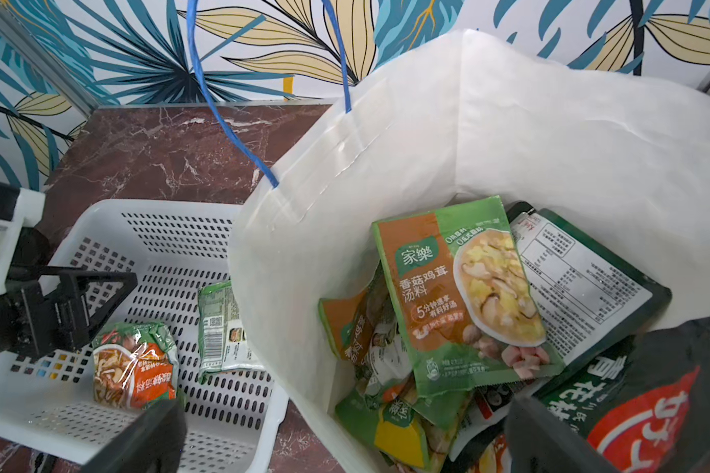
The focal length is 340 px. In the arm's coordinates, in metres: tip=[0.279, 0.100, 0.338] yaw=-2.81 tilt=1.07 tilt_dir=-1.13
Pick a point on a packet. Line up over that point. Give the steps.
Packet: at (471, 329)
Where the gripper would land: (397, 452)
Error right in the image ~ 0.070 m
Error up in the image ~ 0.078 m
Image right, in the arm's axes = (cos(yaw), sin(yaw)) = (cos(-2.81), sin(-2.81)) = (-0.946, -0.326)
Image up, in the arm's axes = (-sin(yaw), cos(yaw)) = (0.326, -0.946)
Move = error right * image right + error up * image up = 0.070 * (-0.946, -0.326) + 0.078 * (0.326, -0.946) = (-0.041, -0.097) m
Goal = tip + move = (0.279, 0.100) + (-0.041, -0.097) = (0.238, 0.003) m
Distance to move = sqrt((-0.041)**2 + (-0.097)**2) = 0.105 m
Lined up before moving (within 0.02 m)? 0.105 >= 0.02, so no
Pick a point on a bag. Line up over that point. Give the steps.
Bag: at (679, 178)
Where the gripper would land: (397, 452)
Error right in the image ~ 0.205 m
Error up in the image ~ 0.138 m
Image right, in the arm's axes = (cos(yaw), sin(yaw)) = (cos(-2.81), sin(-2.81)) = (-0.946, -0.326)
Image up, in the arm's axes = (-sin(yaw), cos(yaw)) = (0.326, -0.946)
Move = error right * image right + error up * image up = 0.205 * (-0.946, -0.326) + 0.138 * (0.326, -0.946) = (-0.149, -0.197) m
Goal = tip + move = (0.279, 0.100) + (-0.149, -0.197) = (0.130, -0.097) m
Distance to move = sqrt((-0.149)**2 + (-0.197)**2) = 0.247 m
Lined up before moving (within 0.02 m)? 0.247 >= 0.02, so no
